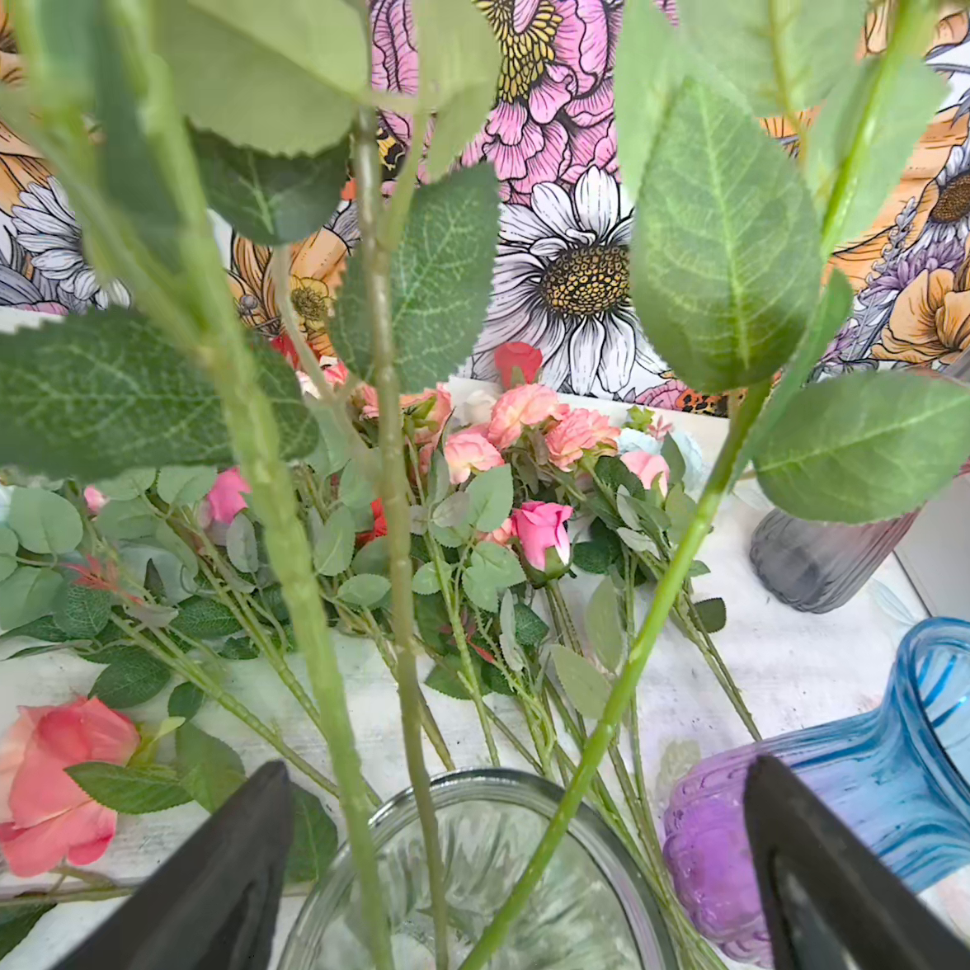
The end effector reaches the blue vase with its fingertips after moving 15.4 cm to the right, 10.9 cm down and 7.2 cm forward.
